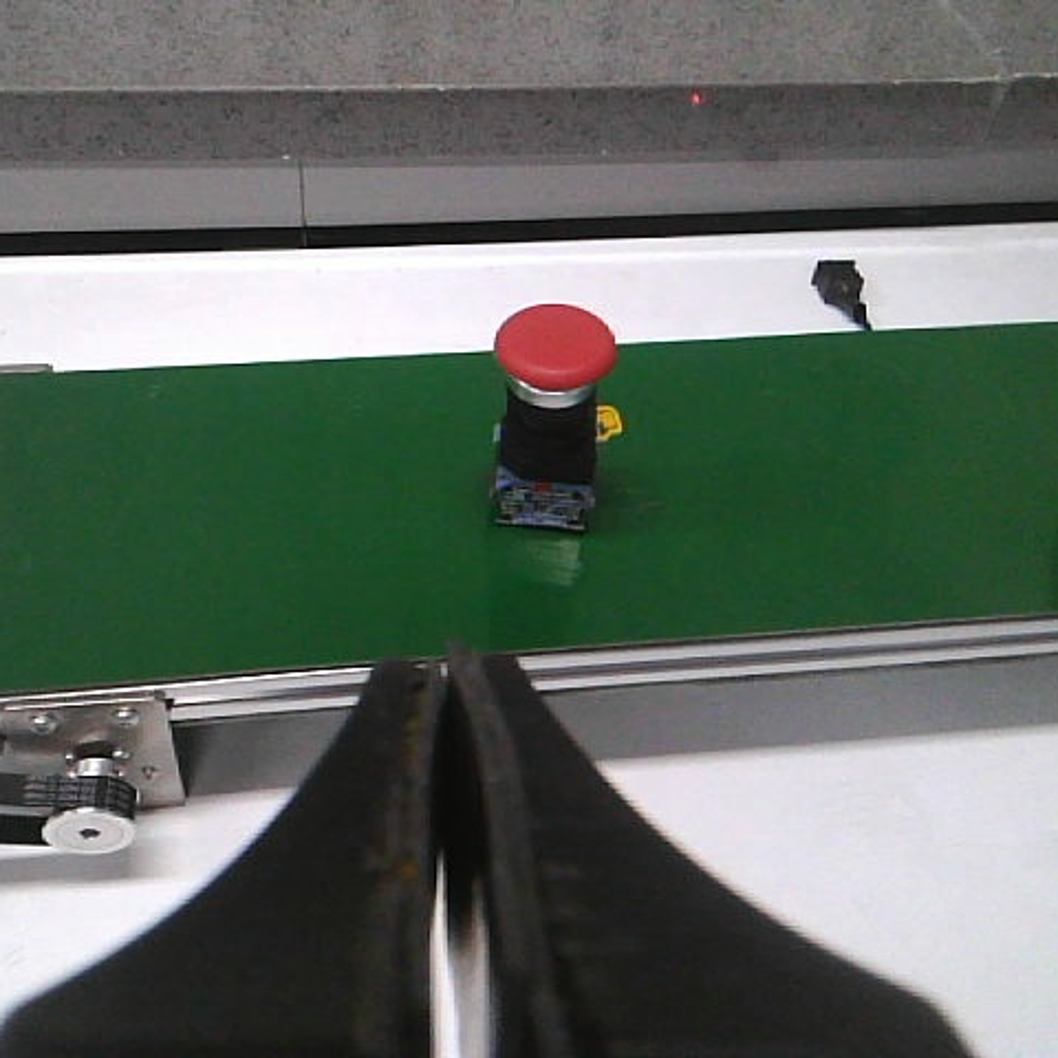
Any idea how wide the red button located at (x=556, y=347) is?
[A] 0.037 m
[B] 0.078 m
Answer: A
